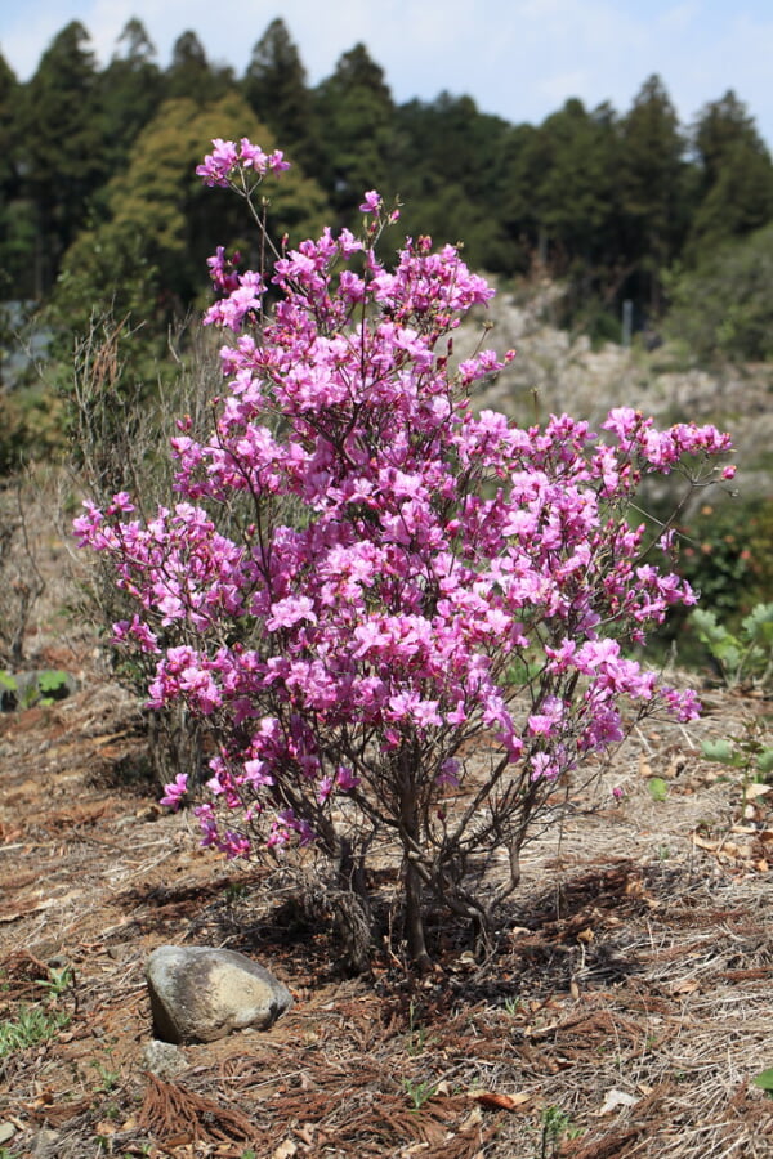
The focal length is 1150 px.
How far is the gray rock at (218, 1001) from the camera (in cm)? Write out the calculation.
Endpoints: (149, 995), (291, 995)
True size: about 36.8 cm
Apparent size = 291 - 149 = 142 px
Depth = focal length * true size / apparent size = 1150 * 36.8 / 142 = 298.0 cm
